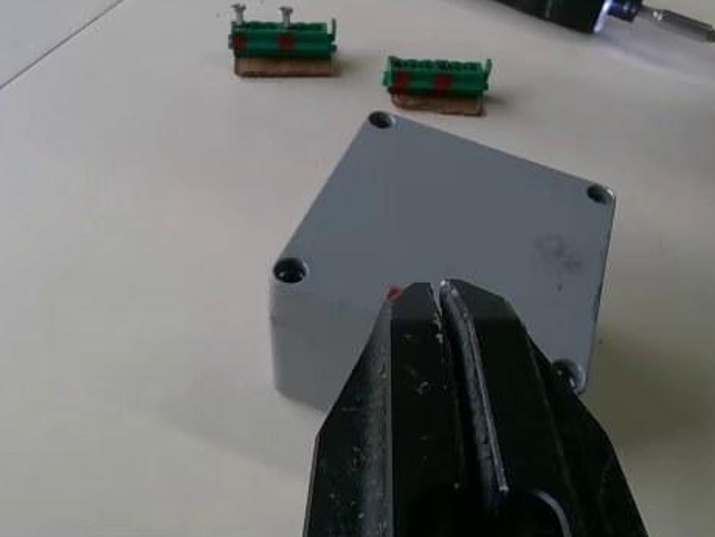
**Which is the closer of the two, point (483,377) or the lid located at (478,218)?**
point (483,377)

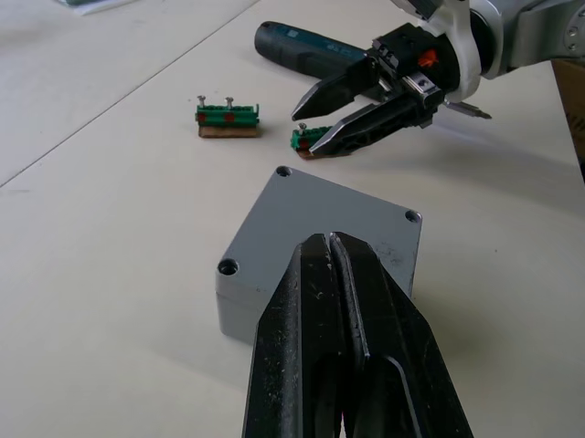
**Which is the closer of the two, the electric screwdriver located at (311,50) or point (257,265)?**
point (257,265)

